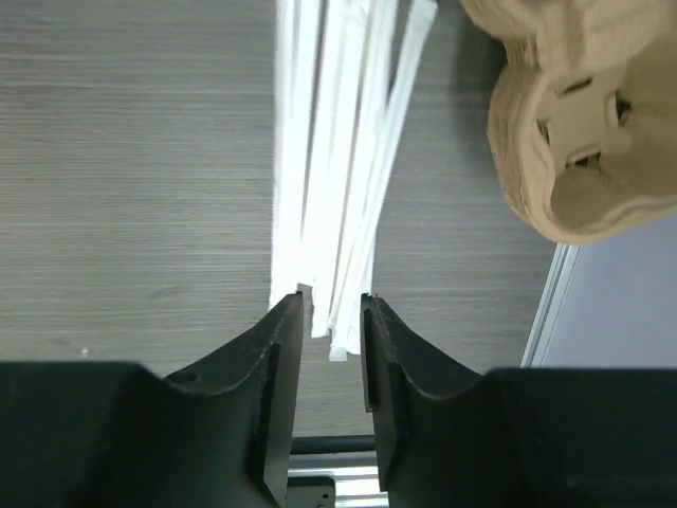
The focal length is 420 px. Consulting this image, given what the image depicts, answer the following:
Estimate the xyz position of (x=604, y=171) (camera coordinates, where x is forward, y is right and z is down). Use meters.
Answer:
(0.236, 0.152, -0.047)

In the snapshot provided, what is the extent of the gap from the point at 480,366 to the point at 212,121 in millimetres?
285

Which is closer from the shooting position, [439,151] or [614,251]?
[439,151]

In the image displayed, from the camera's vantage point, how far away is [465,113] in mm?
262

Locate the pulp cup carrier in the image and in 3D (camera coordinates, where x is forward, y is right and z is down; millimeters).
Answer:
[578, 128], at (236, 137, -72)

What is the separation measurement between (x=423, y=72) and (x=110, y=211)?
0.22 m

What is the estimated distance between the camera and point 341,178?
0.870 ft

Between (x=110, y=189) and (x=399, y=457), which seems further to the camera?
(x=110, y=189)

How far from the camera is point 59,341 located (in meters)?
0.31

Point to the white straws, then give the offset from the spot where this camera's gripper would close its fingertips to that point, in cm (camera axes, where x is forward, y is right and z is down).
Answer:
(340,160), offset (11.1, 0.3, -7.6)

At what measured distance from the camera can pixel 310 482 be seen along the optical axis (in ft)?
1.29

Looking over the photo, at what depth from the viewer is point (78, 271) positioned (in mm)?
284

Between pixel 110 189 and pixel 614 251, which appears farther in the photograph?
pixel 614 251

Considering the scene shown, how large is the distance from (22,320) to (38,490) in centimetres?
34.0

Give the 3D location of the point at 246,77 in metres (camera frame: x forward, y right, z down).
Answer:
(0.242, -0.055, -0.103)

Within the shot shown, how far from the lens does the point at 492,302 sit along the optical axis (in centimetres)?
32.5

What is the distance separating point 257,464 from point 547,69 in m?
0.20

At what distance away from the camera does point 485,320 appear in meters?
0.33

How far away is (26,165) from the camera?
0.824ft
